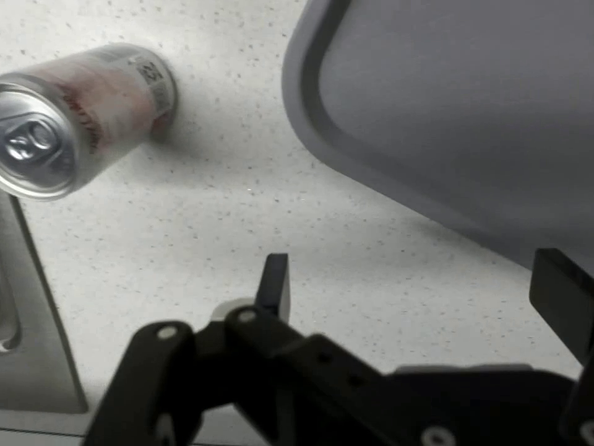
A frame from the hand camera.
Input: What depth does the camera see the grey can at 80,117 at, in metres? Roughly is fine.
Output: 0.20
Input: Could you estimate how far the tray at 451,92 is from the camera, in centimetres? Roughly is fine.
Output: 26
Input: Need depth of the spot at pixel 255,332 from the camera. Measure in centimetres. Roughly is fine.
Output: 11
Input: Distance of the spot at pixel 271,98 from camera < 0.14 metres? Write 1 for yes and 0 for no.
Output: 0
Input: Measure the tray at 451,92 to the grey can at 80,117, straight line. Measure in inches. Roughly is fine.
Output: 8
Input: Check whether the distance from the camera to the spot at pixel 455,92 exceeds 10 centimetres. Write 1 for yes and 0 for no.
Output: 1
